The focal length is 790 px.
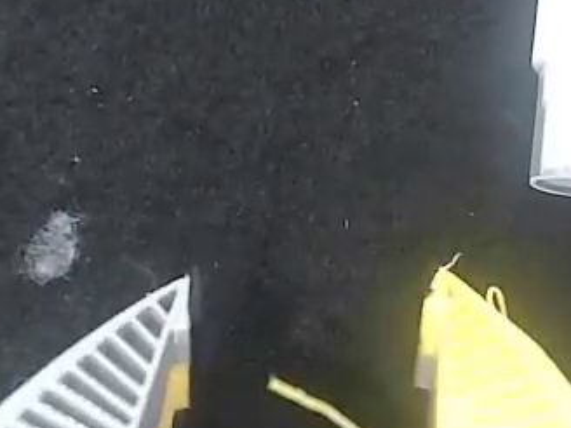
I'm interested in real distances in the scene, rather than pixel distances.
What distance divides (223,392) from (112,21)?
0.071m

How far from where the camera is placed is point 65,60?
0.145 metres

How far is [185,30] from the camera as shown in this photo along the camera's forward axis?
0.150 meters

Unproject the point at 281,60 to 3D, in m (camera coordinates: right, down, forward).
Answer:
(-0.001, -0.030, 0.153)

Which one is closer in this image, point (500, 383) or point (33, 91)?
point (500, 383)

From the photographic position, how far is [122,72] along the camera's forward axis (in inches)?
5.78

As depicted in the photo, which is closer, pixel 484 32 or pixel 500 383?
pixel 500 383

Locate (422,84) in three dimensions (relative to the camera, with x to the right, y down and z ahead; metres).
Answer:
(0.027, -0.026, 0.158)

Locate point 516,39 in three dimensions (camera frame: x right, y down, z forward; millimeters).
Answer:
(48, -36, 163)

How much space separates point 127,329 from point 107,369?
0.010 meters

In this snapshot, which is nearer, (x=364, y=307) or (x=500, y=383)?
(x=500, y=383)

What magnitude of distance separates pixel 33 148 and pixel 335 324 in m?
0.063

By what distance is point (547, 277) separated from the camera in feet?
0.515

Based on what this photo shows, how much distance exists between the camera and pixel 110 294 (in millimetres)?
140

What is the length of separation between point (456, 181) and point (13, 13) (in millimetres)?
90

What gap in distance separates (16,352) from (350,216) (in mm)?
64

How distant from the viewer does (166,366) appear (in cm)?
11.3

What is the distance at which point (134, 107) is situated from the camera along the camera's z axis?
0.479ft

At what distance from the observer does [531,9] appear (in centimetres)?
16.5

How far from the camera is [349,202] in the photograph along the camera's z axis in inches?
5.95

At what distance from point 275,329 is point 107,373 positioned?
0.043 metres
